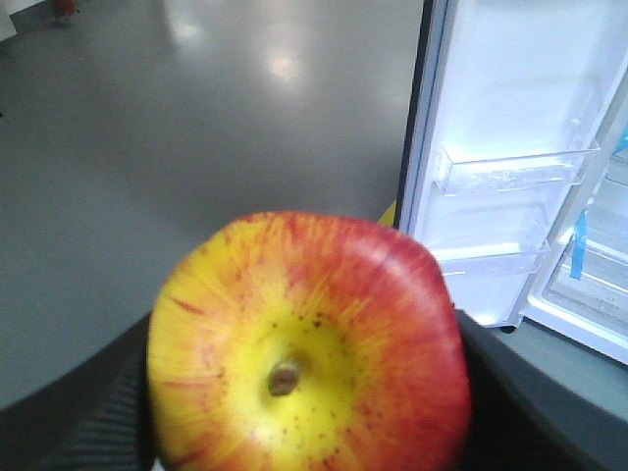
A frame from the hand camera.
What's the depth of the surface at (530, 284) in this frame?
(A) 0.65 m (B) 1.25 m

B

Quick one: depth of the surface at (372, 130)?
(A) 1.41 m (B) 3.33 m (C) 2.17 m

C

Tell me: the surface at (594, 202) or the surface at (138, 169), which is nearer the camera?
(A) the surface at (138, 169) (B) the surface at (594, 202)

B

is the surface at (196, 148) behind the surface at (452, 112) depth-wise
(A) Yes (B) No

A

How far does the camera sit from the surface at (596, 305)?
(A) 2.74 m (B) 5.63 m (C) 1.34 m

C

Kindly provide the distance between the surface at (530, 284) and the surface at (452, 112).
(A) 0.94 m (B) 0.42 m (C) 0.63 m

C

